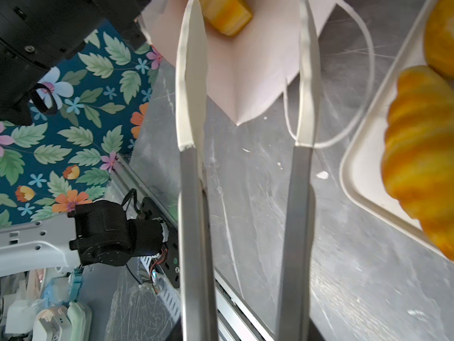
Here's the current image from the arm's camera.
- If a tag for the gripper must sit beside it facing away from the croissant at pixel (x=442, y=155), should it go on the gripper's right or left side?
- Left
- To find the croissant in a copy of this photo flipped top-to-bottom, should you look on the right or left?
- Right
